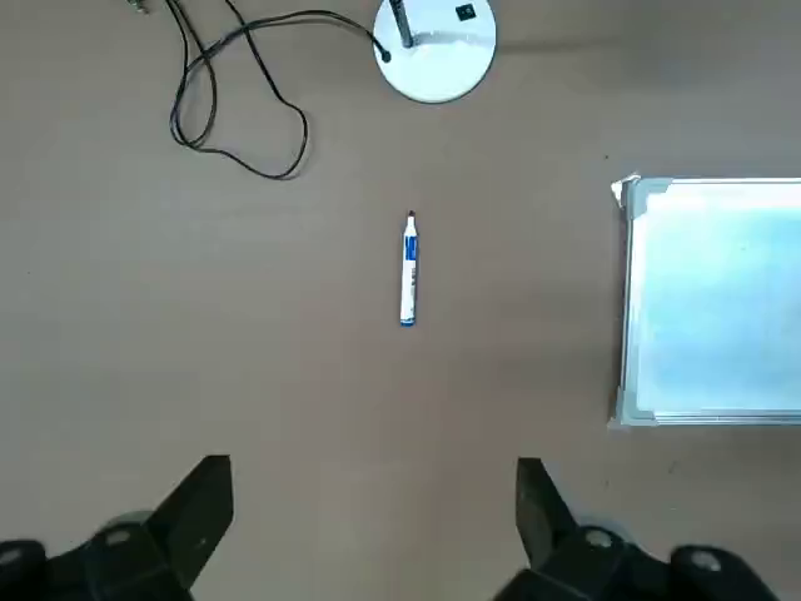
**If I wanted my jaws lined up with the marker at (x=409, y=234), how far would I slide sideways? (Unit: millimeters) Just the number. Use signs: + is right.**
9

**How far must I push the gripper forward so the fingertips line up with the marker at (x=409, y=234)? (Unit: millimeters) Just the number.**
436

